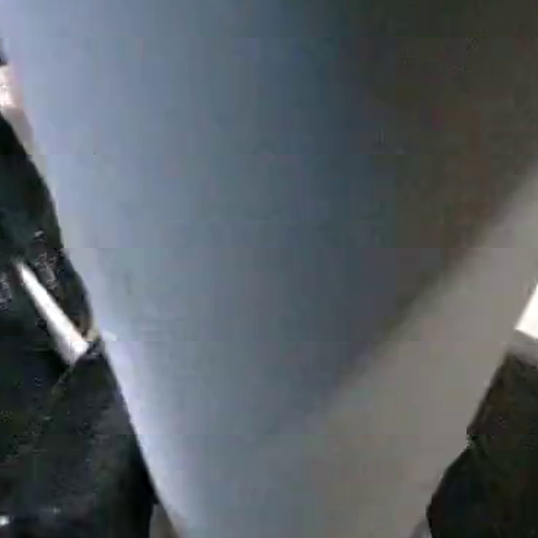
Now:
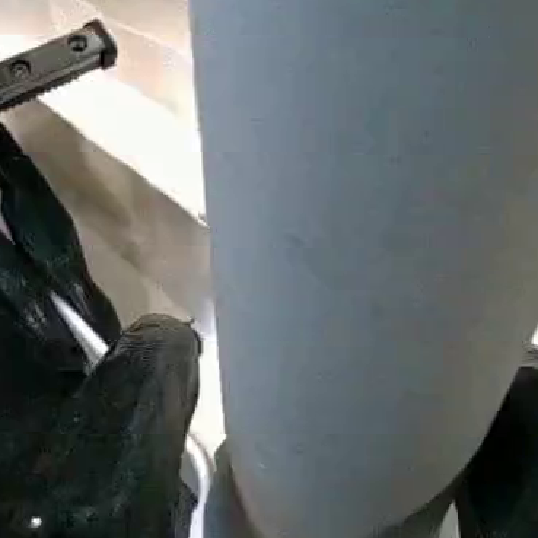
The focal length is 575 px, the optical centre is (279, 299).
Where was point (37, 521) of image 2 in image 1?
on the gripper
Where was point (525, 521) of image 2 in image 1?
on the gripper
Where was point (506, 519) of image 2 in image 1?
on the gripper
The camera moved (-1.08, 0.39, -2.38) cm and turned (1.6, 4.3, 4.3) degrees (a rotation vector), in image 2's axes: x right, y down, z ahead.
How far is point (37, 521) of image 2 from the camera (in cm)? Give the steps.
Same point in image 1: it moves with the camera, so can't triangulate
Depth by eye: about 5.5 cm
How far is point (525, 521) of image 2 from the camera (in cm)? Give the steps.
Same point in image 1: it moves with the camera, so can't triangulate
Depth by eye: about 7.2 cm
